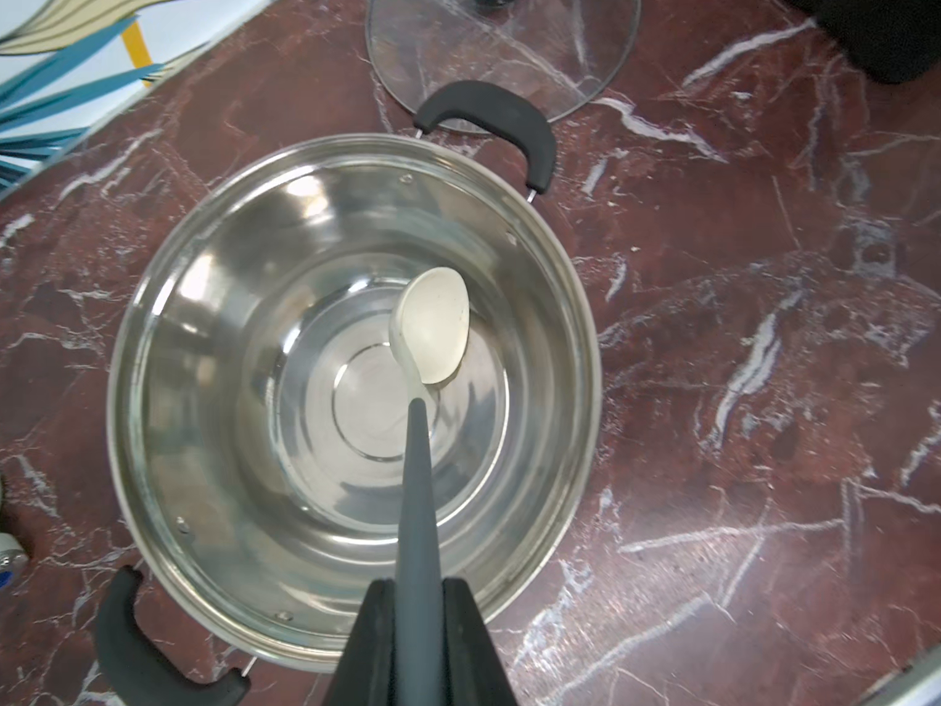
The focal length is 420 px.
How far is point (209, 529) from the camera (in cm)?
23.9
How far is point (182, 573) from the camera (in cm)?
20.9
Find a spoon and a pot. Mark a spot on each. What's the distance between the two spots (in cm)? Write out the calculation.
Spoon: at (431, 314), depth ≈ 29.5 cm
Pot: at (258, 399), depth ≈ 30.7 cm
Gap in the image plane ≈ 14.0 cm
Depth gap = 30.7 − 29.5 = 1.2 cm
Straight-line distance = √(gap in the image plane² + depth gap²) = √(14.0² + 1.2²) = 14.1 cm
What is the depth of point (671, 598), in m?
0.279
